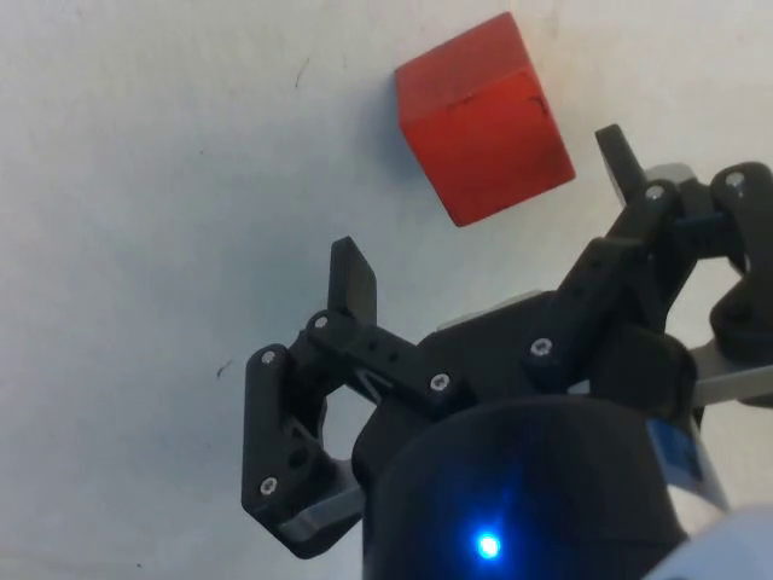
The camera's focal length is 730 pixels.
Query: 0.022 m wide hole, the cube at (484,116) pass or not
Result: No
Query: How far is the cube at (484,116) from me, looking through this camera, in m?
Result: 0.249 m
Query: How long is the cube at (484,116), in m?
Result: 0.068 m
